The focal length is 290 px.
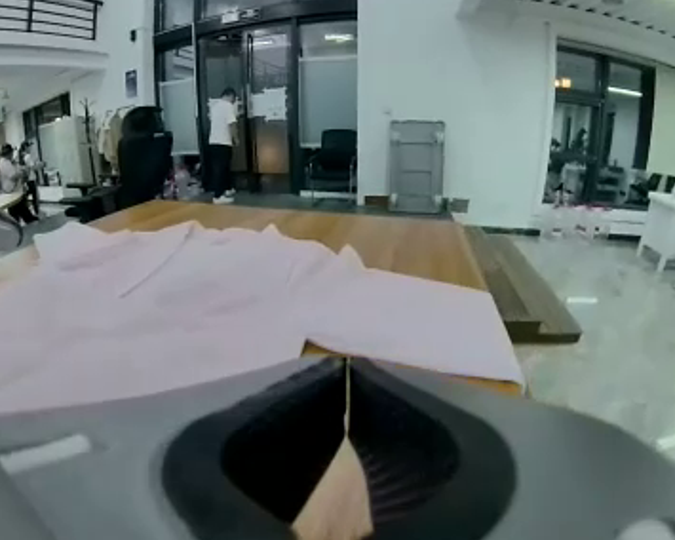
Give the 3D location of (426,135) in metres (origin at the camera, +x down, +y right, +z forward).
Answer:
(-1.552, 1.057, 3.019)

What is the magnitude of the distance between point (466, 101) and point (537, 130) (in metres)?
0.957

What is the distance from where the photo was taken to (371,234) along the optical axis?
0.612 metres

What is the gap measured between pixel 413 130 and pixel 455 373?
3364 millimetres

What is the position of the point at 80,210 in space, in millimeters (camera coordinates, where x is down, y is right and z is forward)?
(-267, -1415, 1254)

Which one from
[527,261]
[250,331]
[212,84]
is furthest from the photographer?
[212,84]

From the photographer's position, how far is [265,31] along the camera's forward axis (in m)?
3.139

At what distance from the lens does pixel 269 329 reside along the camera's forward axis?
0.315m

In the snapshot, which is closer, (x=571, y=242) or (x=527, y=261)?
(x=527, y=261)

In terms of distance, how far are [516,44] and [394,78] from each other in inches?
60.98

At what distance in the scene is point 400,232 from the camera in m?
0.617

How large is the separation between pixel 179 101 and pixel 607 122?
650.6 centimetres

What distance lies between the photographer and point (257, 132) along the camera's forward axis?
385.6cm

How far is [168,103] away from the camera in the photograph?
3.914 m

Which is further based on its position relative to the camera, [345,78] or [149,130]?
[345,78]

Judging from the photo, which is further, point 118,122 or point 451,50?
point 118,122

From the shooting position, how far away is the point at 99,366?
0.823ft

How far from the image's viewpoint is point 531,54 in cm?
232.7

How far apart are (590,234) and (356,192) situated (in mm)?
3142

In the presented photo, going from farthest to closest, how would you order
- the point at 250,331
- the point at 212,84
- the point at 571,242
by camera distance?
1. the point at 212,84
2. the point at 571,242
3. the point at 250,331

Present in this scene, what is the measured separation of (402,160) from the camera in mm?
3207

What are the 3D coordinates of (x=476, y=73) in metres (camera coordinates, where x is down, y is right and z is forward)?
(-2.228, 1.624, 2.604)

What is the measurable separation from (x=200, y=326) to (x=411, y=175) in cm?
332.7
